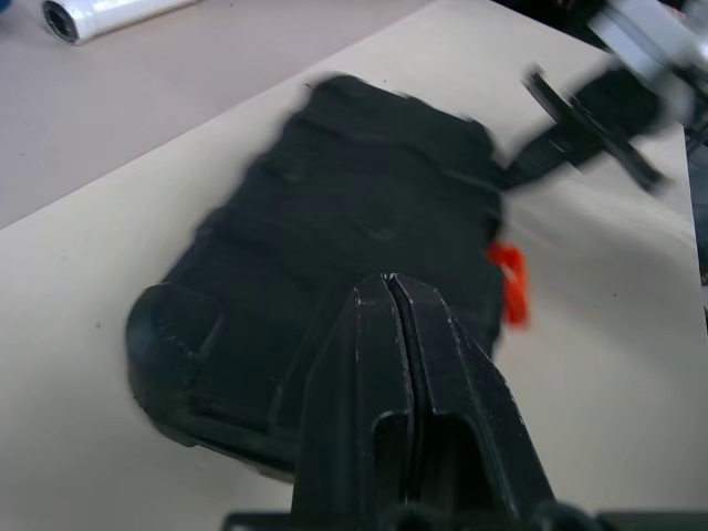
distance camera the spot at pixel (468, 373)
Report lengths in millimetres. The estimated depth of the spot at pixel (468, 373) from the camera is 64 mm.
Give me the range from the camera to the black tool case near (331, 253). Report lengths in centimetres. The distance from the camera to the black tool case near (331, 253) is 17.2 cm.
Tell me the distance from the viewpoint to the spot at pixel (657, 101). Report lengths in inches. From the lens, the spot at pixel (657, 101) is about 9.1 in away.
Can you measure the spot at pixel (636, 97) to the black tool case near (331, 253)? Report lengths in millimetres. The actual distance between the spot at pixel (636, 97) and the black tool case near (331, 253) is close to 195 mm.
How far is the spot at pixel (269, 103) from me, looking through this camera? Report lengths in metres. Relative to the camera, the spot at pixel (269, 103) sits at a depth of 0.295 m.
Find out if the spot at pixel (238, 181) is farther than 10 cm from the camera Yes.
